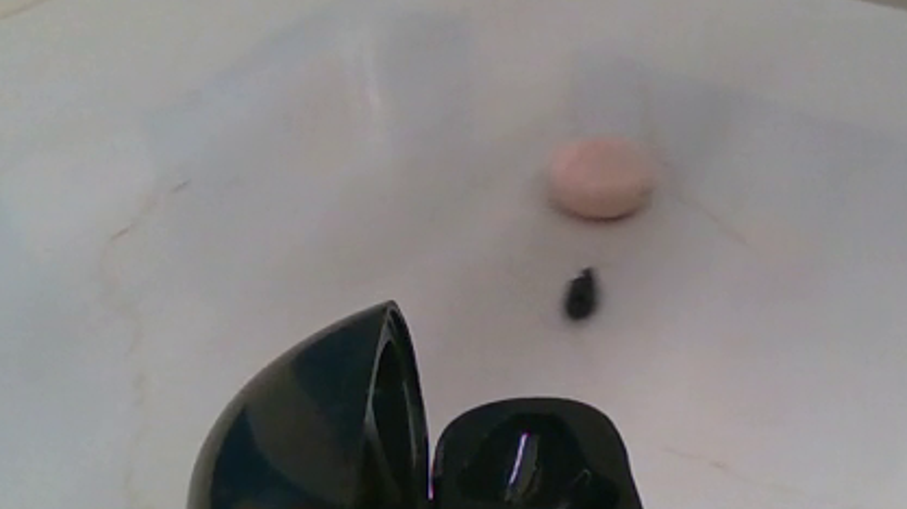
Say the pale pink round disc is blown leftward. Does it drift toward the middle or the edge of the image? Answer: the middle
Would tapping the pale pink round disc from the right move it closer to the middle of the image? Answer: yes
